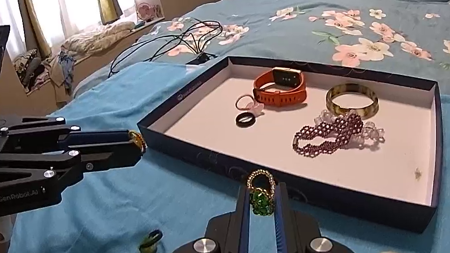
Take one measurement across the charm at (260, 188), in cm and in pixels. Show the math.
True size ≈ 2.5 cm
Edge pixels: (257, 170), (267, 216)
Size in the image = sqrt((267 - 257)^2 + (216 - 170)^2) = 47 px
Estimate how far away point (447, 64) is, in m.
0.509
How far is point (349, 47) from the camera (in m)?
0.556
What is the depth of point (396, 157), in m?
0.227
